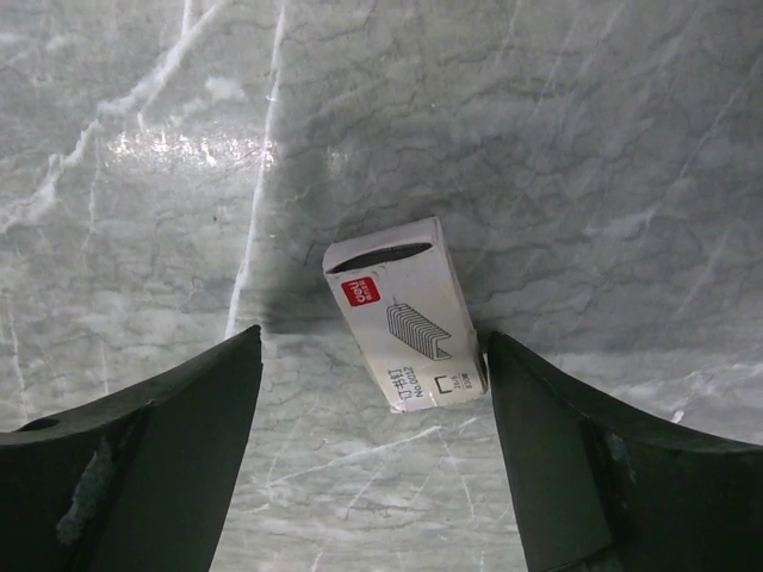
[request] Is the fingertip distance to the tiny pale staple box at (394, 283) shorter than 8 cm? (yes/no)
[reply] Yes.
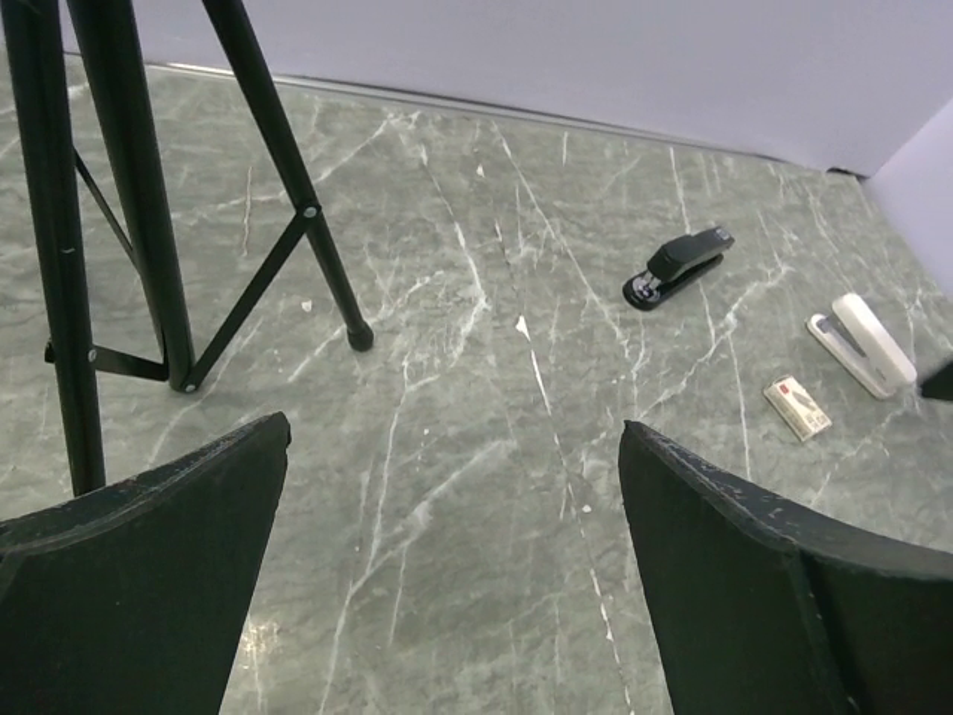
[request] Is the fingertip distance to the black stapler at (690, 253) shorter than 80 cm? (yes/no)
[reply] Yes.
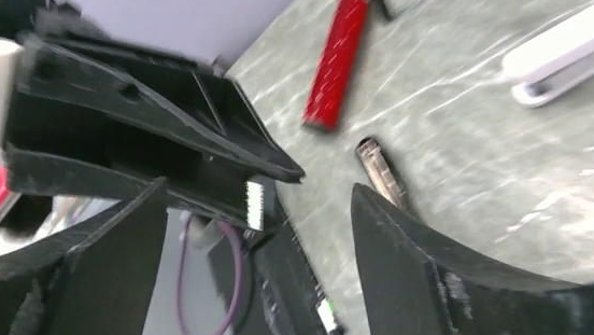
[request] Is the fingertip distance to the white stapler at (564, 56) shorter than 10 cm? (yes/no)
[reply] No.
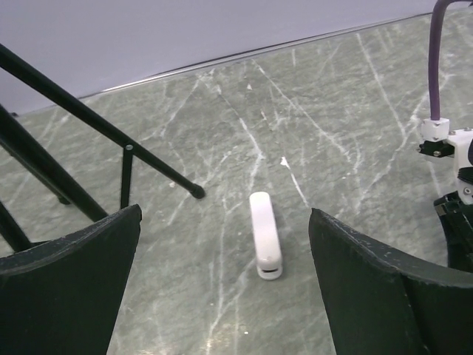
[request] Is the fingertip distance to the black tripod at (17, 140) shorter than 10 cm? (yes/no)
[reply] No.
